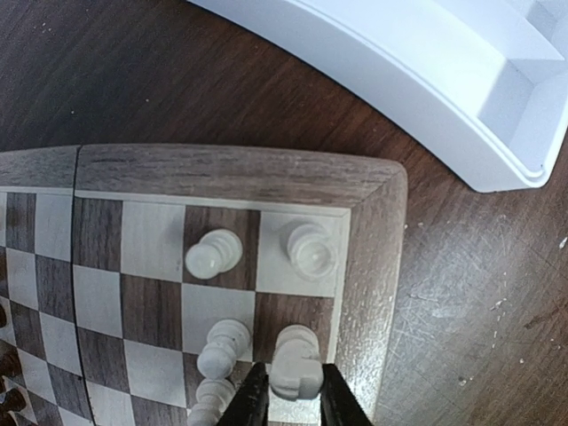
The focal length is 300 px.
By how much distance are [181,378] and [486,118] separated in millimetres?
194

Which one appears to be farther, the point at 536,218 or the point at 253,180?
the point at 536,218

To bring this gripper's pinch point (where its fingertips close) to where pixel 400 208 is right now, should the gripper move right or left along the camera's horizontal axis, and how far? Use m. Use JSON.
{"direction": "right", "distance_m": 0.040}

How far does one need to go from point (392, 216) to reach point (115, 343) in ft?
0.43

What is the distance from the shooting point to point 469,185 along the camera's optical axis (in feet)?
0.42

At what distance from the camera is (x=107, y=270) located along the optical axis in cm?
11.2

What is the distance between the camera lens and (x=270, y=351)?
0.11 meters

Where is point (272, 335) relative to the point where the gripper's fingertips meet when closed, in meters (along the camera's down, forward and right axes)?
(-0.008, 0.018, -0.009)

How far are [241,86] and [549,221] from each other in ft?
0.61

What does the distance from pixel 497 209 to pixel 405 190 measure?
0.07 meters

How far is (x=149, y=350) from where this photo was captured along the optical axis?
112mm

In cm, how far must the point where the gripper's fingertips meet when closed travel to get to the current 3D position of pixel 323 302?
3.0

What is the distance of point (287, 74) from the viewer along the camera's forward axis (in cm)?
13.3

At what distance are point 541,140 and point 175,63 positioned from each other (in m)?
0.18

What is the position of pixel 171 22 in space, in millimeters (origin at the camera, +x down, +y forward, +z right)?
(-113, 134, -68)

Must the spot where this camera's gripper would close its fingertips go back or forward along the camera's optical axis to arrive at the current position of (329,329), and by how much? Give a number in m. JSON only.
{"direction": "forward", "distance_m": 0.017}

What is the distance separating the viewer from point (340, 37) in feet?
0.32

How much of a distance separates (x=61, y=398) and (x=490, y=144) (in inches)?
9.57

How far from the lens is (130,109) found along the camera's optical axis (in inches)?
5.34

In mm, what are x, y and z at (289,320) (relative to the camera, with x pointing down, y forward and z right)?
(38, 111, -1)

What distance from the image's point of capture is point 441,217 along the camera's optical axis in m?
0.13

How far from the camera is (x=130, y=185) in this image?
11.0cm

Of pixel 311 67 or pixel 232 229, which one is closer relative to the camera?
pixel 232 229

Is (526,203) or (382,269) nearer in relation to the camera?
(382,269)

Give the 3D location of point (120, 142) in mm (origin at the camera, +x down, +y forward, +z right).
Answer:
(-42, 136, -91)
